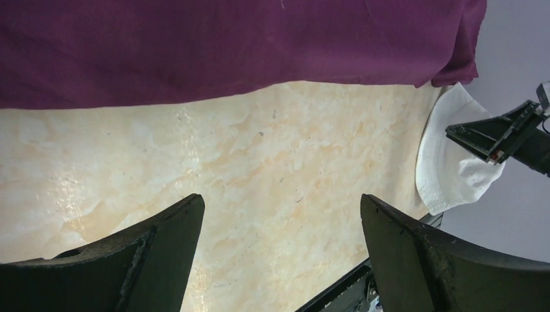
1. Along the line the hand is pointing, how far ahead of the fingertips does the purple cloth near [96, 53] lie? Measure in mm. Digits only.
66
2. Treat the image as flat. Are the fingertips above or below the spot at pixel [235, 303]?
above
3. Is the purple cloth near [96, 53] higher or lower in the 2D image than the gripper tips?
higher
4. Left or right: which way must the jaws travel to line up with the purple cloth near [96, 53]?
left
